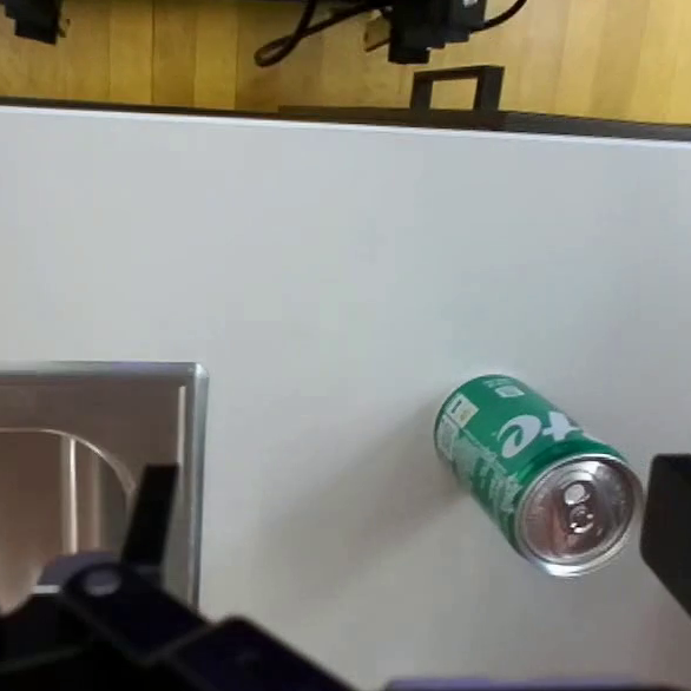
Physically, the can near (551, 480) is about 11 centimeters in length.
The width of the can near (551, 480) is 5 centimeters.
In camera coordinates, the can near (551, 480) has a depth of 34 centimeters.
